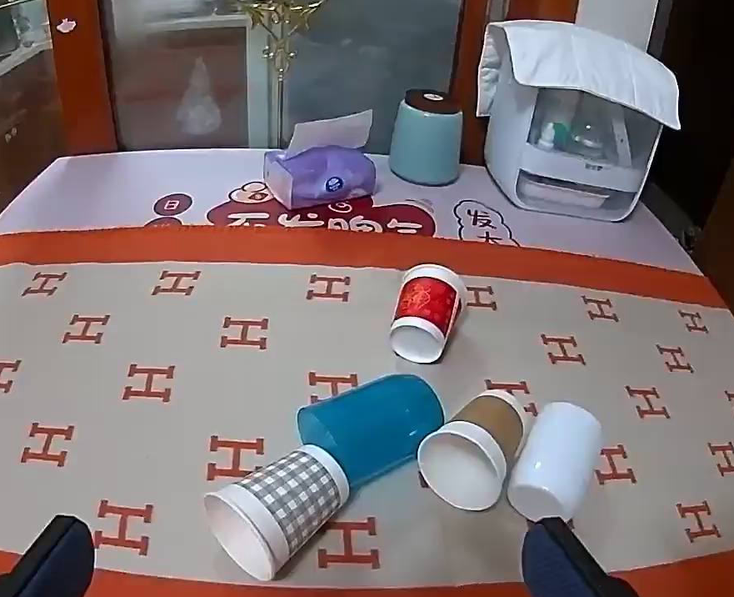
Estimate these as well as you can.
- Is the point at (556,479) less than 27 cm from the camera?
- no
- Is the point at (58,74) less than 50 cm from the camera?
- no
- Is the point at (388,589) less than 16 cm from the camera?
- no
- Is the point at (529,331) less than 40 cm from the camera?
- no
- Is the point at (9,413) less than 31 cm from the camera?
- no
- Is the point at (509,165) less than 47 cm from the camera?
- no
